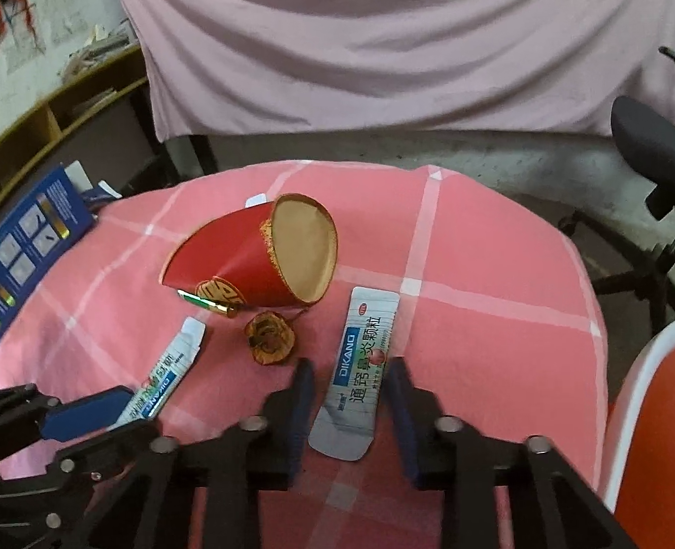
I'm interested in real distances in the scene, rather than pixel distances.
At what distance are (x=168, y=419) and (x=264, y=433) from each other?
0.229ft

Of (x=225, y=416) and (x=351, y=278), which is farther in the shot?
(x=351, y=278)

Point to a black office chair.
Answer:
(670, 171)

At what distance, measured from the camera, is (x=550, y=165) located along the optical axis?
0.773 meters

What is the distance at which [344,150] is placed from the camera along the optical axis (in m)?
1.024

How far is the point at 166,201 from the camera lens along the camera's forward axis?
0.237 m

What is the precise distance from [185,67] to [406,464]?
3.761 feet

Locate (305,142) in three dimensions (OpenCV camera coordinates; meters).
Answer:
(-0.118, -0.484, 1.037)

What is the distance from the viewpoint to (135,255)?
0.634 feet

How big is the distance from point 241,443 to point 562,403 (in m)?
0.122

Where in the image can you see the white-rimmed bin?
(618, 418)

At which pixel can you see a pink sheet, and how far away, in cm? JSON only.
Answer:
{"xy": [399, 43], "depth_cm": 61.9}

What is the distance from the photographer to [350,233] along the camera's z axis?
0.173 m

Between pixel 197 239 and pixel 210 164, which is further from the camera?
pixel 210 164

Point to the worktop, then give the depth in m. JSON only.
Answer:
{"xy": [497, 265], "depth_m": 0.145}

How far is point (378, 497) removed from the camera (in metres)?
0.080

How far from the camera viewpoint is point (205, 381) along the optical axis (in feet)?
0.400

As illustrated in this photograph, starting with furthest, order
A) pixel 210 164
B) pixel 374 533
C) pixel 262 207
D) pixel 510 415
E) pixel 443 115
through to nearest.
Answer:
1. pixel 210 164
2. pixel 443 115
3. pixel 262 207
4. pixel 510 415
5. pixel 374 533

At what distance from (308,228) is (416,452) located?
108 millimetres

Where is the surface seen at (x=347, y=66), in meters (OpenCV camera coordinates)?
(0.022, -0.584, 0.705)

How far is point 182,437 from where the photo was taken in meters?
0.102
